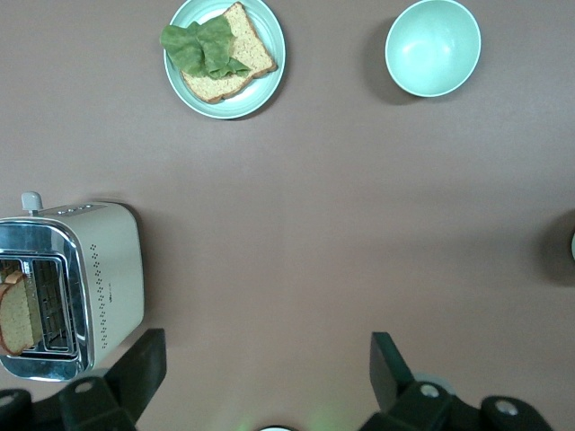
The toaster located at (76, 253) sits 42 cm from the gripper's fingertips.
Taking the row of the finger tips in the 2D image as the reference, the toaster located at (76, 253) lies above it.
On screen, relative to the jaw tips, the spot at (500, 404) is lower.
